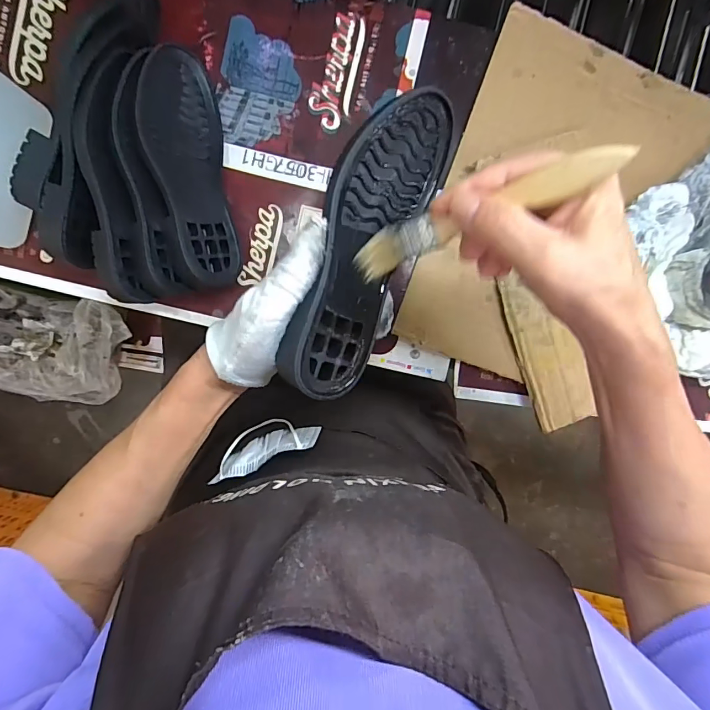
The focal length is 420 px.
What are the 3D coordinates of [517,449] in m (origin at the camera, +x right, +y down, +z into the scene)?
(0.470, 0.272, 1.225)

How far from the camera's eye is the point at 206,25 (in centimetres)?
38.8

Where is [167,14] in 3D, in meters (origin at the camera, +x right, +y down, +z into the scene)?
(-0.169, -0.306, 0.380)

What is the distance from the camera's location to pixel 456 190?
0.219 m

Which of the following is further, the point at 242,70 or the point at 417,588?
the point at 242,70

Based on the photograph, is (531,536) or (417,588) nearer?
(417,588)

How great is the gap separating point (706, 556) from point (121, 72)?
536 mm

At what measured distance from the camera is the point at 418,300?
387mm

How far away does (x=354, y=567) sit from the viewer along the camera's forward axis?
18.1 cm

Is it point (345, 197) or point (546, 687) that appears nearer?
point (546, 687)

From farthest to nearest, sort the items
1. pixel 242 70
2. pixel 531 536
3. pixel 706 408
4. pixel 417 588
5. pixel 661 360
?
pixel 531 536 → pixel 706 408 → pixel 242 70 → pixel 661 360 → pixel 417 588

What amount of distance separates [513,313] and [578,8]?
1.125ft

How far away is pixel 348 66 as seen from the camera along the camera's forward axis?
0.393 meters

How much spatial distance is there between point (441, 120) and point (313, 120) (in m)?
0.172

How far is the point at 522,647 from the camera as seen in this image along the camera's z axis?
0.616 ft

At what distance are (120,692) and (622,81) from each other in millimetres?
562

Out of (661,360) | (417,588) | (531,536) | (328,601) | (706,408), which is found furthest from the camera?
(531,536)

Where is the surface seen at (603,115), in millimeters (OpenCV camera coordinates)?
(234, -225, 399)

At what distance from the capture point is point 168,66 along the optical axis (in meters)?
0.351

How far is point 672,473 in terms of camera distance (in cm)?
25.4

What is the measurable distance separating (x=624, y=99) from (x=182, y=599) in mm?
528

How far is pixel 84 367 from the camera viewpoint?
36.35 inches

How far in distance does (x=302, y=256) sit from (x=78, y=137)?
22.3 cm
